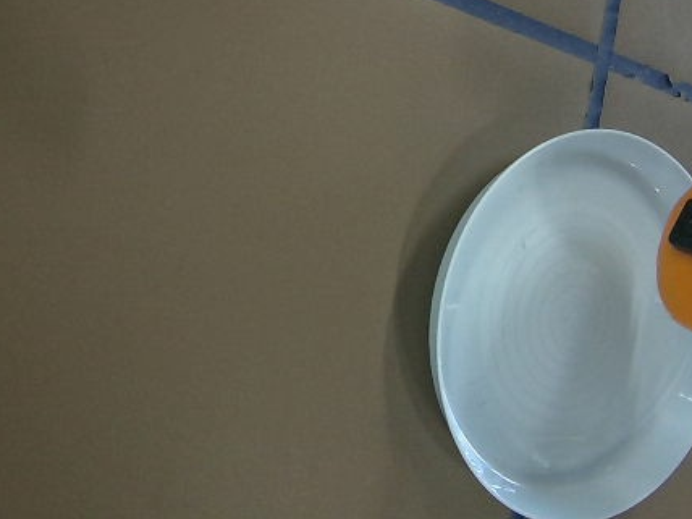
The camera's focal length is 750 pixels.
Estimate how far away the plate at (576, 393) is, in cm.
37.2
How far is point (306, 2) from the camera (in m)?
0.310
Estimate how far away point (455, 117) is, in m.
0.345
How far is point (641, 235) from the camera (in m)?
0.397
